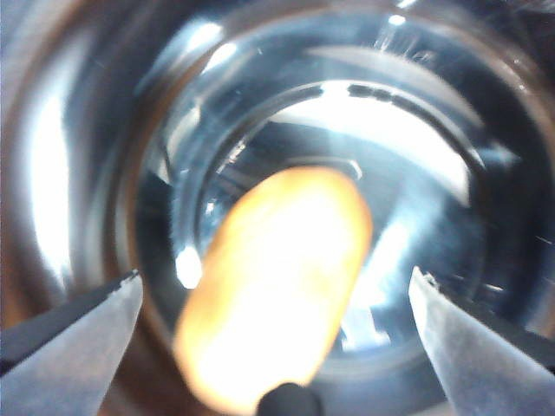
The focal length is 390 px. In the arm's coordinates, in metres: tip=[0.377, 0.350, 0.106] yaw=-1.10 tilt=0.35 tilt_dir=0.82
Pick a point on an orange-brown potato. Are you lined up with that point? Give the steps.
Orange-brown potato: at (277, 277)
Where the gripper would land: (283, 282)
Error right in the picture ≈ -0.001 m
Error up in the picture ≈ 0.005 m
Picture right, in the arm's axes = (cos(yaw), sin(yaw)) = (cos(-1.10), sin(-1.10)) = (0.454, -0.891)
Picture up, in the arm's axes = (-sin(yaw), cos(yaw)) = (0.891, 0.454)
Move = error right × picture right + error up × picture up = -0.001 × (0.454, -0.891) + 0.005 × (0.891, 0.454) = (0.004, 0.003) m
New position = tip + move = (0.377, 0.350) + (0.004, 0.003) = (0.381, 0.353) m
Distance to move = √(0.004² + 0.003²) = 0.005 m
Lined up (within 0.02 m)? 0.005 < 0.02, so yes
